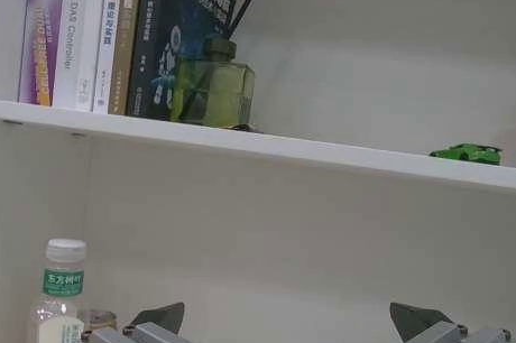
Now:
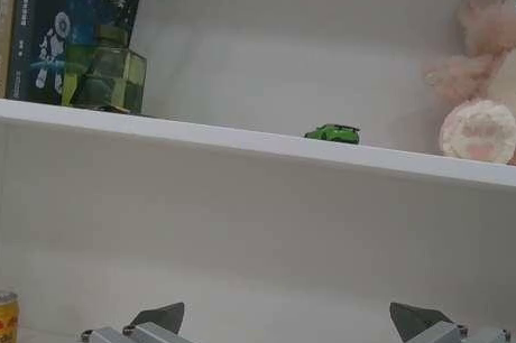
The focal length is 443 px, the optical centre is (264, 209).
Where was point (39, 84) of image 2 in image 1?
[157, 100]
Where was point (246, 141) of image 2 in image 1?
[398, 164]
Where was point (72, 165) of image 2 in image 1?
[159, 179]
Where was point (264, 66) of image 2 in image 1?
[362, 80]
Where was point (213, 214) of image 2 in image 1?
[307, 230]
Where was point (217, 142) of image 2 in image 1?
[367, 165]
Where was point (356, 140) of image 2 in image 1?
[497, 161]
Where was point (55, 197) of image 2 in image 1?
[141, 212]
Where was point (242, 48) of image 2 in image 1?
[340, 61]
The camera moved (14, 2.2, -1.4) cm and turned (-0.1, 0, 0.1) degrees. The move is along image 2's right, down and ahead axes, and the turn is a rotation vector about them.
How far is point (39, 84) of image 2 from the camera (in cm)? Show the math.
Match in image 1: (157, 100)
Lens distortion: small
Without the rotation = (157, 100) rotated by (0.1, 0, -0.1) degrees = (157, 99)
Shift in x = 157 - 39 = 118 px
Pixels from centre = 157 - 264 = -107 px
Depth = (focal length * move right - pixels from centre * move ahead) / shift = (443 * 14 - (-107) * (-1.4)) / 118 = (6202 - 149.8) / 118 = 6052.2 / 118 = 51.3 cm
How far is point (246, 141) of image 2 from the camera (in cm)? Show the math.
Match in image 1: (398, 164)
Lens distortion: small
Without the rotation = (398, 164) rotated by (0.1, 0, -0.1) degrees = (398, 163)
Shift in x = 398 - 246 = 152 px
Pixels from centre = 398 - 264 = 134 px
Depth = (focal length * move right - pixels from centre * move ahead) / shift = (443 * 14 - 134 * (-1.4)) / 152 = (6202 - (-187.6)) / 152 = 6389.6 / 152 = 42.0 cm
